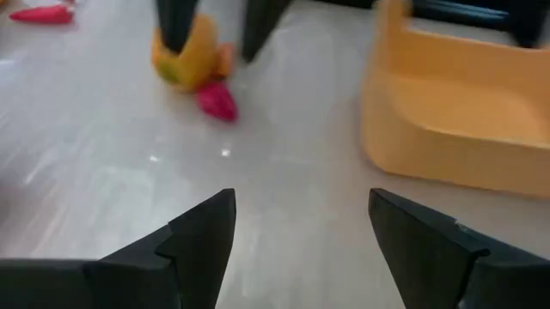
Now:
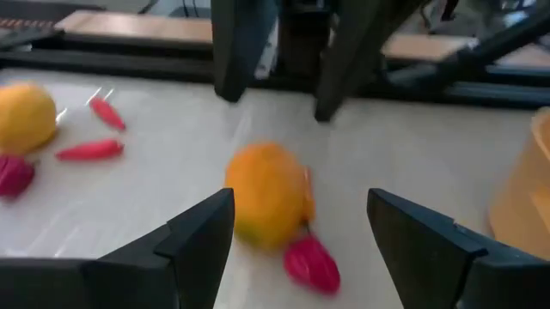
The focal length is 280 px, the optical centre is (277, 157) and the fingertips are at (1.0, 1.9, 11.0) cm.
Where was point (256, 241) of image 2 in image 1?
[176, 81]
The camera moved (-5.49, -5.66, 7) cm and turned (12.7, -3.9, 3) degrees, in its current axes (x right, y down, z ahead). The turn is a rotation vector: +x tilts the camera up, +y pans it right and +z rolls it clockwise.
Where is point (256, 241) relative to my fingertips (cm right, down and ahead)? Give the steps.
Match in image 1: (176, 81)
Lens distortion: small
With the camera's turn undone = (176, 81) rotated by (-12.7, 3.9, -3) degrees = (198, 150)
Parallax in y = 150 - 241 = -91 px
Pixels from centre = 150 - 157 = -7 px
Depth = (focal length · move down - pixels from centre · move ahead) / parallax = (280 · (-5.66) - (-7) · 7) / (-91) = (-1584.8 - (-49)) / (-91) = -1535.8 / (-91) = 16.9 cm
Right of the camera = (x - centre x) · depth / focal length = (256 - 277) · 16.9 / 280 = -1.3 cm
Down from the camera = (y - centre y) · depth / focal length = (241 - 157) · 16.9 / 280 = 5.1 cm
From the fingertips = (right, down, depth) - fingertips = (-1.3, 5.1, 16.9) - (1.0, 1.9, 11.0) = (-2.3, 3.2, 5.9) cm
Is that point where the fingertips would close? no
